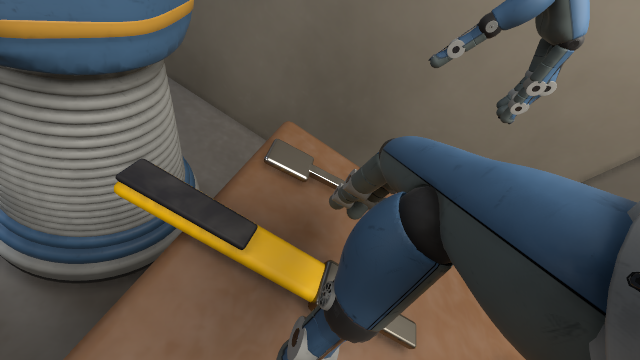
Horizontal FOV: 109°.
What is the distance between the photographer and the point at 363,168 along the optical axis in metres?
0.23

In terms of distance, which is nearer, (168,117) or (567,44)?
(567,44)

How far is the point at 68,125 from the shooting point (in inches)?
17.72

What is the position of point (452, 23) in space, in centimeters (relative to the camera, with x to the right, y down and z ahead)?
(52.6, -62.1, 92.1)

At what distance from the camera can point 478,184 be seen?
8.9 centimetres

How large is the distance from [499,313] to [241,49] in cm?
147.5

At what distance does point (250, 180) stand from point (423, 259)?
0.33 m

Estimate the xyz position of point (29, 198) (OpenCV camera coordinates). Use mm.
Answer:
(-688, 44, 549)

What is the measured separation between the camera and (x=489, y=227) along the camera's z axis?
0.250 feet

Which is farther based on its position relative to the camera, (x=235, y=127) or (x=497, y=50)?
(x=235, y=127)

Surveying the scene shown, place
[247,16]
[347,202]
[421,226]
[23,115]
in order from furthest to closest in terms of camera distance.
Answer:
[247,16], [23,115], [347,202], [421,226]

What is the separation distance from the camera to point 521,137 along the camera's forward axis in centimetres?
110.3

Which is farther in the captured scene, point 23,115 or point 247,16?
point 247,16

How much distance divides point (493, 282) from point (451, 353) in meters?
0.43

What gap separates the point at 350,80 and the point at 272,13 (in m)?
0.48

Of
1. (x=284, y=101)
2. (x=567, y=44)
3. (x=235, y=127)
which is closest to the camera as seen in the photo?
(x=567, y=44)

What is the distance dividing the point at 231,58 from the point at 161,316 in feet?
4.54

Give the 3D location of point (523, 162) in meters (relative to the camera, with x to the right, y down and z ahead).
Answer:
(1.029, -0.088, 1.172)

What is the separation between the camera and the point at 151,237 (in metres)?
0.79

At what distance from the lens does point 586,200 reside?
0.217 feet

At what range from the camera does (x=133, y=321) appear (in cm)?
22.8

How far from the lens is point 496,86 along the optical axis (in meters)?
1.01

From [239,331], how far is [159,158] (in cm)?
58.8
